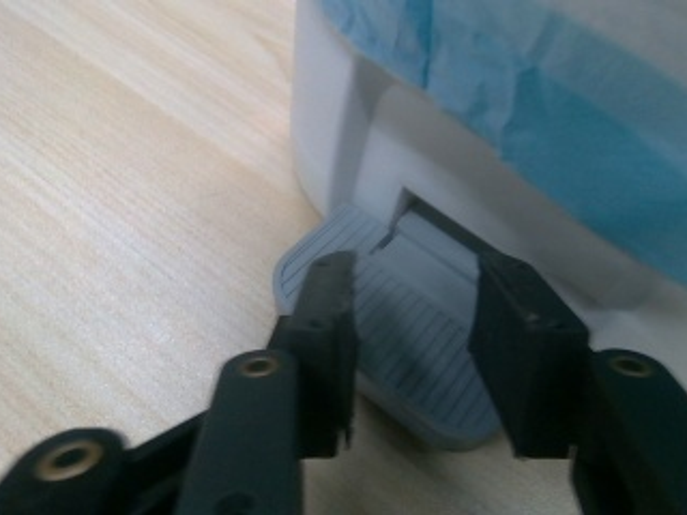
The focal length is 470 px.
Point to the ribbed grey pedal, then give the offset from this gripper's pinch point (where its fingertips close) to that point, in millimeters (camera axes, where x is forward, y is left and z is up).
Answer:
(400, 282), offset (-6, 3, 3)

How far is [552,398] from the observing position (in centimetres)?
7.0

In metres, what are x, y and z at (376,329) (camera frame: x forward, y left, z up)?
(0.098, -0.007, -0.015)

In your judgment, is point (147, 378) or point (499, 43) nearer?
point (499, 43)

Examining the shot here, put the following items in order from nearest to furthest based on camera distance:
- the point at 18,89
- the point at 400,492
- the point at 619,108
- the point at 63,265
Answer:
the point at 619,108
the point at 400,492
the point at 63,265
the point at 18,89

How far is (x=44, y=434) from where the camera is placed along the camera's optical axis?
10.2 cm

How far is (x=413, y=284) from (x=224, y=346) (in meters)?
0.052

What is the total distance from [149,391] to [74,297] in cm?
3.3

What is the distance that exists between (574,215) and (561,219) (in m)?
0.020

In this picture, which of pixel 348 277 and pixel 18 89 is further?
pixel 18 89

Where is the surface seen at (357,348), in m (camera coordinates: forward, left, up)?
(0.089, -0.003, -0.017)

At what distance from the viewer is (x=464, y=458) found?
11.4 centimetres

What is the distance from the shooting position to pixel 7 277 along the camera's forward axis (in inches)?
4.81

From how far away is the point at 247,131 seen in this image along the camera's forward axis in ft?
0.563

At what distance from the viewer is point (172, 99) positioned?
6.88 inches

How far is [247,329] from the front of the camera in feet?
0.410

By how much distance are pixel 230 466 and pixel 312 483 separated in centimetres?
6.1

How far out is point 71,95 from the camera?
166mm
